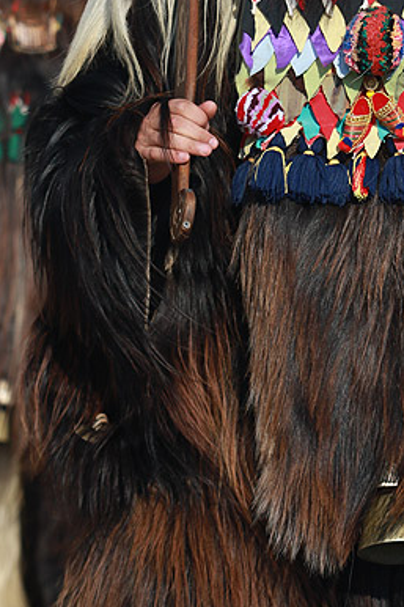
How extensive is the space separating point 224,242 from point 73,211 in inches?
7.9

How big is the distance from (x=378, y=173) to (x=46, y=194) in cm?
52

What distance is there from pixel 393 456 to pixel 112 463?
1.46 feet

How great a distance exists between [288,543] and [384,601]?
0.17m

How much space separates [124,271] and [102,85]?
0.36m

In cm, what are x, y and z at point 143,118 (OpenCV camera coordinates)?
(-7, -23, 464)

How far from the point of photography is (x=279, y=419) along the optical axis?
14.9 ft

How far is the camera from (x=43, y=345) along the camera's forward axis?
5.01 meters

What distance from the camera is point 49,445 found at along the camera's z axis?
16.3 feet

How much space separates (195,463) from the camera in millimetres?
4711

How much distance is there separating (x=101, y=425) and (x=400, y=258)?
1.84 ft

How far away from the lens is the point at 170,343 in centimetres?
473

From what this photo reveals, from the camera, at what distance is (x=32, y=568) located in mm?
6839

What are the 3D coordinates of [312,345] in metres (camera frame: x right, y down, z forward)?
(0.13, 0.05, 4.52)

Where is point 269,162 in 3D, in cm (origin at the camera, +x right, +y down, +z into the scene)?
(8, -17, 453)

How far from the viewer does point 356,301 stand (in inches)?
177

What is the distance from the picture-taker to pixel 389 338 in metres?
4.52

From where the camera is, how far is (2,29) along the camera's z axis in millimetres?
6483
